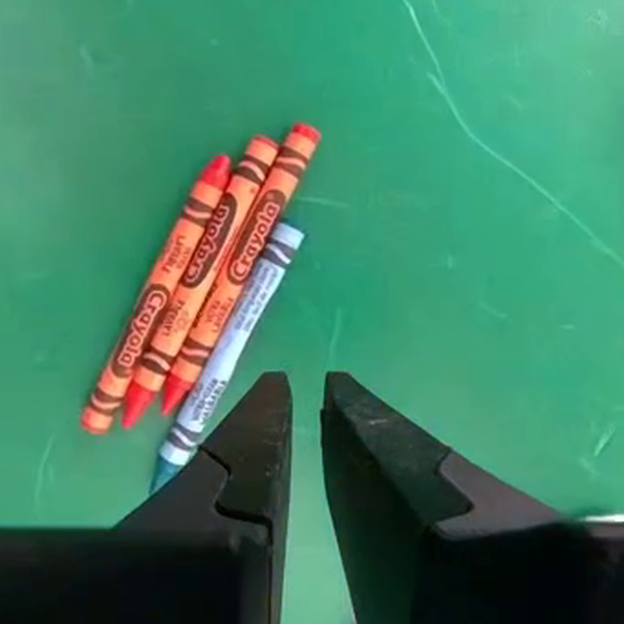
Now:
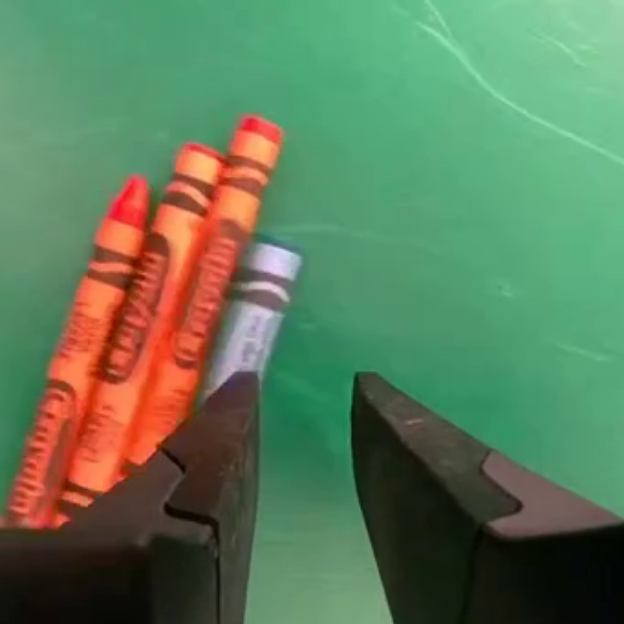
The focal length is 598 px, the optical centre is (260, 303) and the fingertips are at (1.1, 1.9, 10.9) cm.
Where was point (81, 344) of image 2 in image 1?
[177, 263]
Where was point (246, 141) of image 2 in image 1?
[296, 140]
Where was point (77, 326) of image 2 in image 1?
[177, 251]
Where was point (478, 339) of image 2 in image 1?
[422, 292]
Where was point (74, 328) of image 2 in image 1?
[174, 252]
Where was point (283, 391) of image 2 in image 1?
[293, 304]
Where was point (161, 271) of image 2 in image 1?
[227, 220]
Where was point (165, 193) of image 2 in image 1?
[238, 167]
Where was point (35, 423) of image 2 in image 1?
[142, 311]
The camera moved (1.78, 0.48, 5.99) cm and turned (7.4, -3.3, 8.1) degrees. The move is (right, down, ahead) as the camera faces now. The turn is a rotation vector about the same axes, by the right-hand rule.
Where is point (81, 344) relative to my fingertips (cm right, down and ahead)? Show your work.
Match in image 1: (177, 263)
Lens distortion: small
With the camera's turn undone = (177, 263) rotated by (-7.4, 3.3, -8.1) degrees = (212, 350)
Parallax in x = 212 - 81 = 131 px
Pixels from centre = 212 - 260 = -48 px
Depth = (focal length · move right - pixels from centre · move ahead) / parallax = (598 · 1.78 - (-48) · 5.99) / 131 = (1064.44 - (-287.52)) / 131 = 1351.96 / 131 = 10.3 cm
Right of the camera = (x - centre x) · depth / focal length = (81 - 260) · 10.3 / 598 = -3.1 cm
Down from the camera = (y - centre y) · depth / focal length = (344 - 303) · 10.3 / 598 = 0.7 cm
From the fingertips = (right, down, depth) - fingertips = (-3.1, 0.7, 10.3) - (1.1, 1.9, 10.9) = (-4.2, -1.2, -0.6) cm
If I closed now, would that point be between the fingertips? maybe
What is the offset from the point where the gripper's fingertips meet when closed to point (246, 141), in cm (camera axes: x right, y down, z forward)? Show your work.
Match in image 1: (296, 140)
Lens distortion: small
With the camera's turn undone = (296, 140) rotated by (-7.4, 3.3, -8.1) degrees = (312, 214)
Parallax in y = 214 - 141 = 73 px
Pixels from centre = 214 - 303 = -89 px
Depth = (focal length · move down - pixels from centre · move ahead) / parallax = (598 · 0.48 - (-89) · 5.99) / 73 = (287.04 - (-533.11)) / 73 = 820.15 / 73 = 11.2 cm
Right of the camera = (x - centre x) · depth / focal length = (246 - 260) · 11.2 / 598 = -0.3 cm
Down from the camera = (y - centre y) · depth / focal length = (141 - 303) · 11.2 / 598 = -3.0 cm
From the fingertips = (right, down, depth) - fingertips = (-0.3, -3.0, 11.2) - (1.1, 1.9, 10.9) = (-1.4, -4.9, 0.3) cm
If I closed now, would that point be between the fingertips? no
